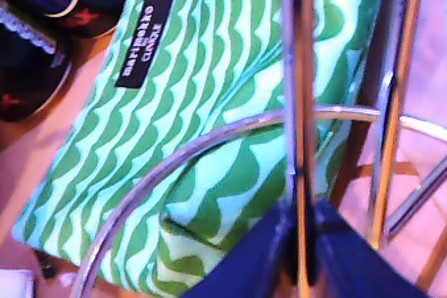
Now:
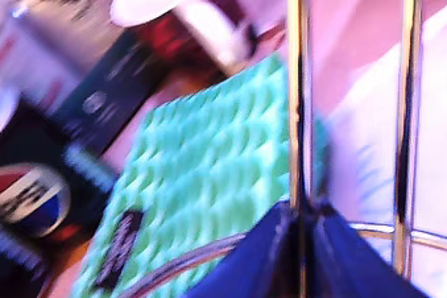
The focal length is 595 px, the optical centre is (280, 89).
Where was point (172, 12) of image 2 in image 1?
out of view
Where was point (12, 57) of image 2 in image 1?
out of view
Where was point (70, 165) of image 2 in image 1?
out of view
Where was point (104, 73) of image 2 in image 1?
out of view
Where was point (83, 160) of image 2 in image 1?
out of view
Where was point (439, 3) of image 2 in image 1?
out of view
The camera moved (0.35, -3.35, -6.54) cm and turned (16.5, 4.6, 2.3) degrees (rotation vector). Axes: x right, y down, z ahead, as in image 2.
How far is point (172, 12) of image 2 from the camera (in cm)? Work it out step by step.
Same point in image 1: out of view, so can't triangulate
Depth ≈ 39.1 cm
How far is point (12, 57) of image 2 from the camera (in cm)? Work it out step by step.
Same point in image 1: out of view, so can't triangulate
Depth ≈ 40.5 cm
